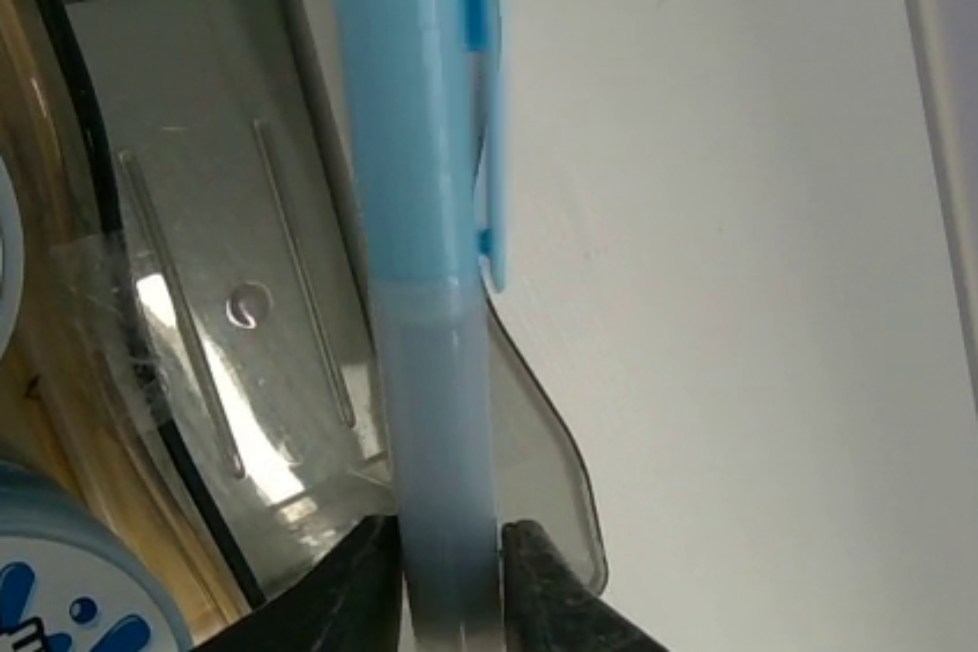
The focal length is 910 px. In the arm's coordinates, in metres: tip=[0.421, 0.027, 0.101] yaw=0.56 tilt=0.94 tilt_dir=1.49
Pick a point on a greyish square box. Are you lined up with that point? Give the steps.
Greyish square box: pixel (216, 308)
Going straight down, the gripper lands at: (231, 454)
Offset right in the picture ~ -0.002 m
Offset up in the picture ~ 0.035 m
Picture right, in the arm's axes = (cos(yaw), sin(yaw)) = (cos(0.56), sin(0.56)) = (0.847, 0.531)
Picture up, in the arm's axes = (-sin(yaw), cos(yaw)) = (-0.531, 0.847)
Move = offset right * picture right + offset up * picture up = -0.002 * (0.847, 0.531) + 0.035 * (-0.531, 0.847) = (-0.020, 0.029) m
New position = tip + move = (0.421, 0.027) + (-0.020, 0.029) = (0.401, 0.056) m
Distance to move = sqrt((-0.020)**2 + 0.029**2) = 0.035 m
Lined up (within 0.02 m)? 0.035 >= 0.02, so no
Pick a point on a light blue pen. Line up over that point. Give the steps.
Light blue pen: pixel (431, 285)
Going straight down, the gripper lands at: (231, 454)
Offset right in the picture ~ -0.020 m, ignoring height (the point only appears right of the landing spot because of the viewpoint)
Offset up in the picture ~ 0.041 m
Picture right, in the arm's axes = (cos(yaw), sin(yaw)) = (cos(0.56), sin(0.56)) = (0.847, 0.531)
Picture up, in the arm's axes = (-sin(yaw), cos(yaw)) = (-0.531, 0.847)
Move = offset right * picture right + offset up * picture up = -0.020 * (0.847, 0.531) + 0.041 * (-0.531, 0.847) = (-0.039, 0.024) m
New position = tip + move = (0.421, 0.027) + (-0.039, 0.024) = (0.382, 0.051) m
Distance to move = sqrt((-0.039)**2 + 0.024**2) = 0.046 m
Already lined up (within 0.02 m)? 0.046 >= 0.02, so no
